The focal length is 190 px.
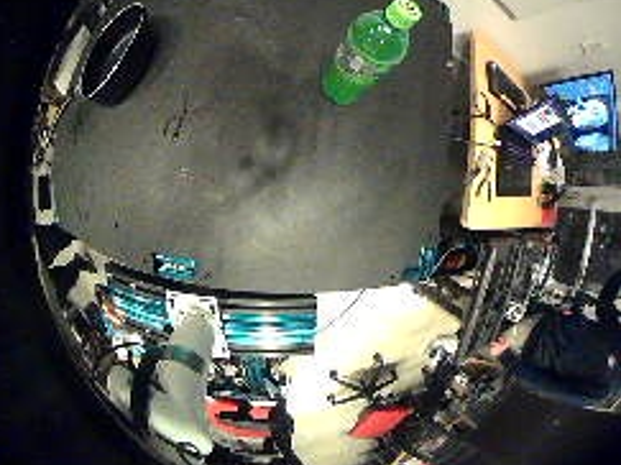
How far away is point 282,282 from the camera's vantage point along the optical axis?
1.214ft

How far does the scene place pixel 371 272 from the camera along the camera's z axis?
395 millimetres

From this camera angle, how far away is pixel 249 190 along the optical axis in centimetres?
32.2

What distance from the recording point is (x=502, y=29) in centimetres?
18.1

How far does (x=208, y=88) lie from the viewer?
0.27 meters

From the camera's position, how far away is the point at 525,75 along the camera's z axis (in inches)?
12.03

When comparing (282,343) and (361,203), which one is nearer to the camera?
(361,203)

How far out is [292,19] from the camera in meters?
0.24

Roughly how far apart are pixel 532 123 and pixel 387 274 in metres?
0.70

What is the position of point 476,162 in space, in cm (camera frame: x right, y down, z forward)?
(46.6, -17.9, 38.5)

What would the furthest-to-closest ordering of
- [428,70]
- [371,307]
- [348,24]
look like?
[371,307], [428,70], [348,24]

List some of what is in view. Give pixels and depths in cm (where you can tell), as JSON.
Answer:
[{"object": "green bottle", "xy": [369, 49], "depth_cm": 13.0}, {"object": "lit monitor", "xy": [589, 106]}, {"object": "wooden desk", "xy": [509, 213], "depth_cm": 47.2}, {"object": "dark grey table", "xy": [236, 164], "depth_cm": 30.9}]

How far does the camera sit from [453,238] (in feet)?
3.28

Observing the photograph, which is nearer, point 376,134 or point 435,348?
point 376,134

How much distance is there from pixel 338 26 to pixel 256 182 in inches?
14.28

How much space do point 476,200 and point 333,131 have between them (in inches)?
18.53

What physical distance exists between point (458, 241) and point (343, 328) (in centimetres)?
103.7

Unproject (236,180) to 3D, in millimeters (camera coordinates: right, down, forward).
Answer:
(-126, -80, 315)
